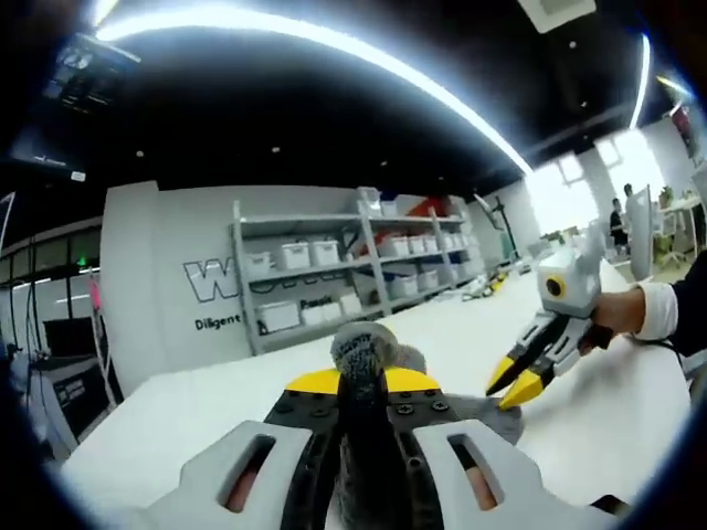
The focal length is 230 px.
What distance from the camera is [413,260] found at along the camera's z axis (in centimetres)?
406.9

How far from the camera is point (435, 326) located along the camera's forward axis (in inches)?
29.66

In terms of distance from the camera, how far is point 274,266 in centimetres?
228.5

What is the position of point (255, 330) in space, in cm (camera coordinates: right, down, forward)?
(-87.6, 57.1, 182.6)

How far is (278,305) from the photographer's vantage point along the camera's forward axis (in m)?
2.216

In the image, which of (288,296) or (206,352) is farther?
(288,296)

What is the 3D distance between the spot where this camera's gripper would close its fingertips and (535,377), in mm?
187

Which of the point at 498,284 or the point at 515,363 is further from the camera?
the point at 498,284

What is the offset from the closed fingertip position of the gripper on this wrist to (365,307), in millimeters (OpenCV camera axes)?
(98, 515, 2912)

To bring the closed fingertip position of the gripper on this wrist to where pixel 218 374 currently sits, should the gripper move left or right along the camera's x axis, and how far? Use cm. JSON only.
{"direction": "left", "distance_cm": 45.5}

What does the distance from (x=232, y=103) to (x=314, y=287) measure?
2.311 m

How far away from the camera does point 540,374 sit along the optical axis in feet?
0.507

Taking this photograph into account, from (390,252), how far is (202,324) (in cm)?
249.9

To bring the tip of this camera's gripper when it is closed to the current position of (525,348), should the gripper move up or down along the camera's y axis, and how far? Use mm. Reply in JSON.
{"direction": "down", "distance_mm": 43}

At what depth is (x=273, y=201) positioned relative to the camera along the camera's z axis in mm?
2878

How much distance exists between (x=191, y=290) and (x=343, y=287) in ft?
6.299

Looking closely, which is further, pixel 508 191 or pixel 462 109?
pixel 508 191

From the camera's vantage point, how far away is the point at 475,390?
266 mm

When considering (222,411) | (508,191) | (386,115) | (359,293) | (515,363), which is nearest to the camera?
(515,363)

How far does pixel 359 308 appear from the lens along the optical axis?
2762 mm

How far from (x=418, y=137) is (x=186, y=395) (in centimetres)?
346.7

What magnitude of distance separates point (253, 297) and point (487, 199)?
600.5 cm

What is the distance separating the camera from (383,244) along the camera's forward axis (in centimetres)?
323.8

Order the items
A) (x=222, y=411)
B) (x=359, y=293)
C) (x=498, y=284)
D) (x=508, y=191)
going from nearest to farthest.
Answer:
(x=222, y=411) → (x=498, y=284) → (x=359, y=293) → (x=508, y=191)

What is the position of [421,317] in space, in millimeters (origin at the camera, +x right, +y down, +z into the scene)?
(286, 239, 1010)

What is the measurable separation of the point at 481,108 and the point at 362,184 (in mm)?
2246

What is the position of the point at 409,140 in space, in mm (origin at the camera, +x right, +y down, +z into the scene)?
(717, -1720, 2897)
